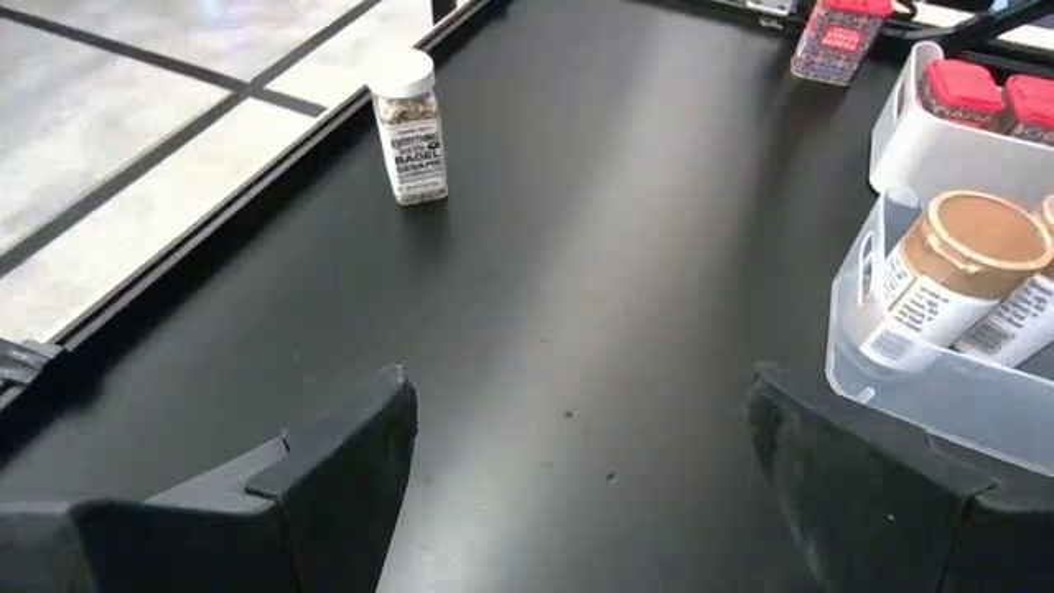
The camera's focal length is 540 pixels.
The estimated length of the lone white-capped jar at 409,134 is 112 millimeters.
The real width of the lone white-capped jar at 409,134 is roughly 44 millimeters.
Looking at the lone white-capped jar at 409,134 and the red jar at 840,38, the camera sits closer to the lone white-capped jar.
